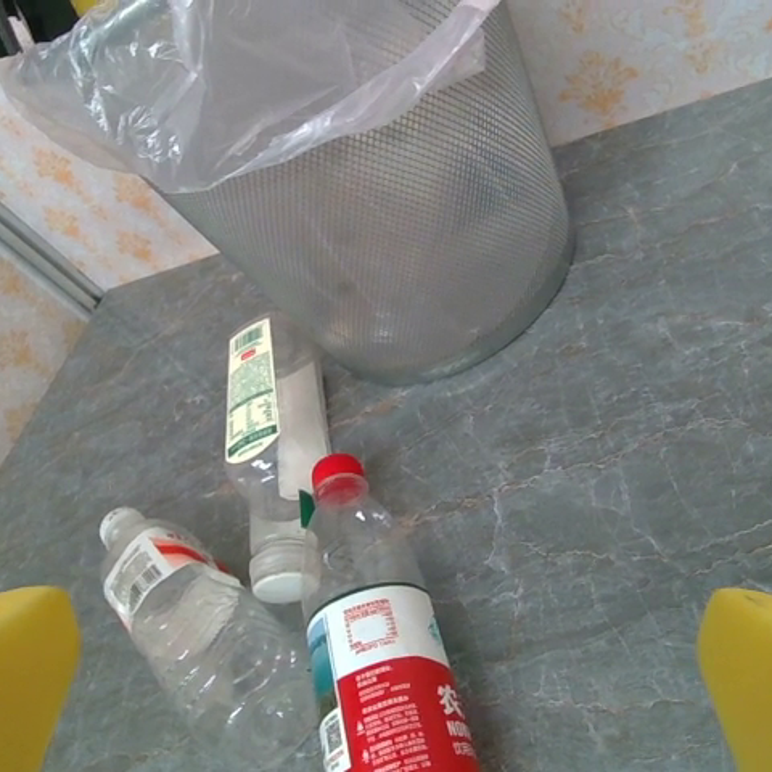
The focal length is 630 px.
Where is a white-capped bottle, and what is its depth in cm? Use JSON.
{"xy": [230, 668], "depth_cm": 31.5}
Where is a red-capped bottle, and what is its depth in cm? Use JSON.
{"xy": [391, 714], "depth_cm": 25.7}
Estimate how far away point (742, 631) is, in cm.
8.4
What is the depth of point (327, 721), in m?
0.269
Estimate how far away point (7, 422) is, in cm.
78.9
